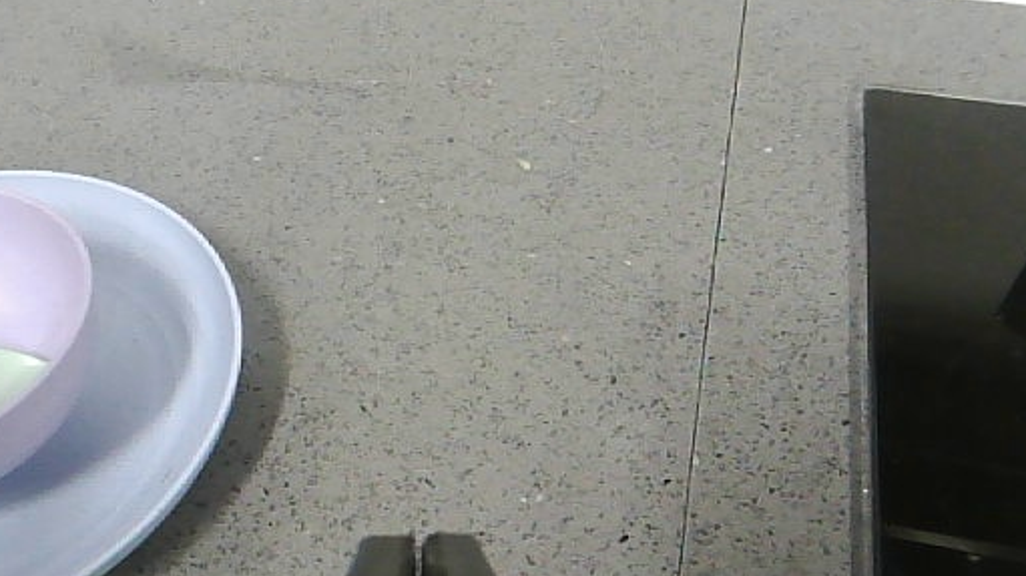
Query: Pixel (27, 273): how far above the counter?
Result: Its height is 3.5 cm.
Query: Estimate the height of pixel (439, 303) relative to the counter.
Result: Its height is 0.0 cm.
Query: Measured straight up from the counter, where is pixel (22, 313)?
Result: It's 2.0 cm up.
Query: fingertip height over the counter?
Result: The drop is 18.2 cm.
